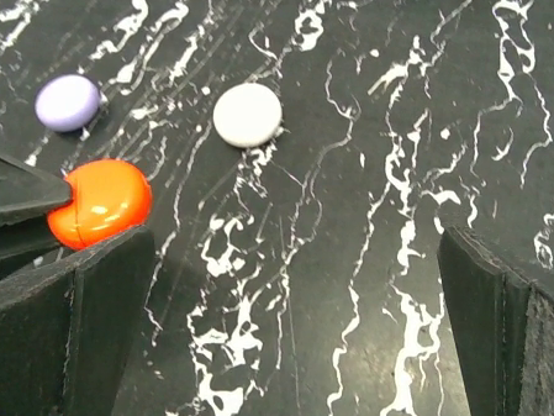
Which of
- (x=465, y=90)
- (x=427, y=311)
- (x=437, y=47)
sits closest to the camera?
(x=427, y=311)

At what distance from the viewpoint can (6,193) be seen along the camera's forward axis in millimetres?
240

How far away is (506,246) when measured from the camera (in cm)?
28.0

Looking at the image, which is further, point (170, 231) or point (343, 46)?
point (343, 46)

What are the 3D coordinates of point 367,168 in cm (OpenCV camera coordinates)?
(6.1, -2.7, 32.5)

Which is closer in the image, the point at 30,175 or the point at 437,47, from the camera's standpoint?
the point at 30,175

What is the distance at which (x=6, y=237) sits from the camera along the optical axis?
26.1 cm

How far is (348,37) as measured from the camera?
377 millimetres

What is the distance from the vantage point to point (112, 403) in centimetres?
12.5

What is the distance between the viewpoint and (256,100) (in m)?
0.346

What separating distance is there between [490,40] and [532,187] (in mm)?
125

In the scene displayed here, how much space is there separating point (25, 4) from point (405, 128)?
1.335 feet

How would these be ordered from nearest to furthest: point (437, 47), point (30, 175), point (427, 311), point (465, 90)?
point (30, 175), point (427, 311), point (465, 90), point (437, 47)

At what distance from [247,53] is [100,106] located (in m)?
0.129

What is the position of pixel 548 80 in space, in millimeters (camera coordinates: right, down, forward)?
(190, -89, 318)

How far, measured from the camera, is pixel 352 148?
0.334 m

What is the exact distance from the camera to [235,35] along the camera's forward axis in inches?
16.07

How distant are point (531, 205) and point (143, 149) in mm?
277

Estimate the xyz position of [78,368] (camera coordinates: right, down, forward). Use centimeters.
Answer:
(-4.1, 3.3, 10.5)

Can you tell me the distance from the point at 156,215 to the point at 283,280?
10.7 centimetres

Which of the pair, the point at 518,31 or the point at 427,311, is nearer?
the point at 427,311

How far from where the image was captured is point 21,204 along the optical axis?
0.771 ft

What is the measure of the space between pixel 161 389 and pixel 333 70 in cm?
24.9
